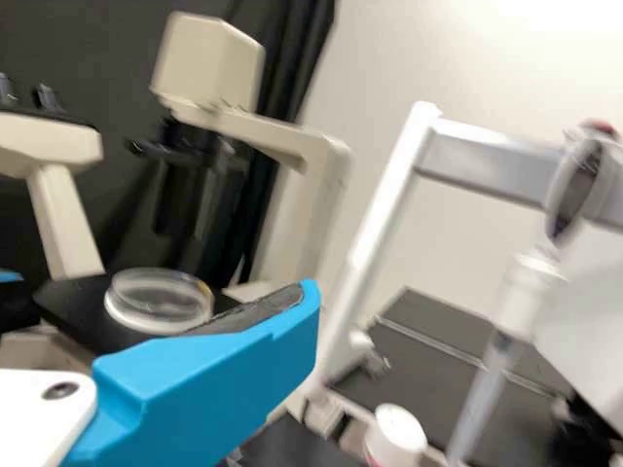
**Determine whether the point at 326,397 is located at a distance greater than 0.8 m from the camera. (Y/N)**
N

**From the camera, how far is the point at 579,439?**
17.0 in

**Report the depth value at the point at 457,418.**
16.2 in

